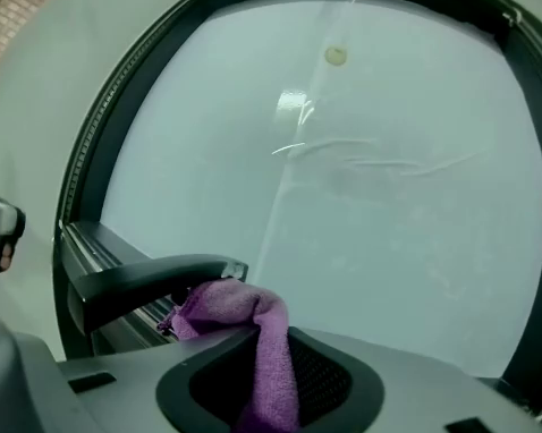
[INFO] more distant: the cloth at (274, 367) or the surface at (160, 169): surface at (160, 169)
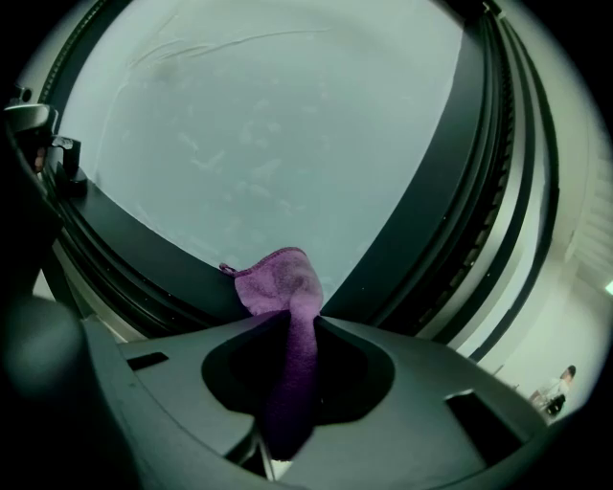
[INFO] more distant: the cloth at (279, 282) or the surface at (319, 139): cloth at (279, 282)
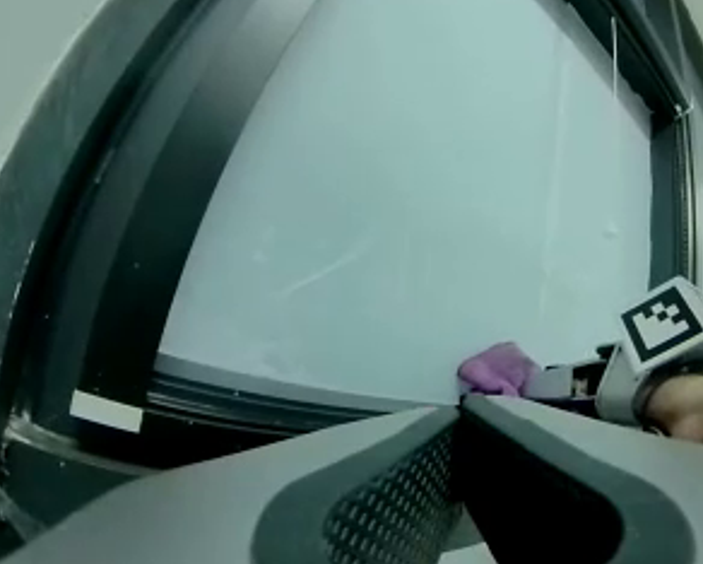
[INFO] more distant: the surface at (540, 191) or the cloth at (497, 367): surface at (540, 191)
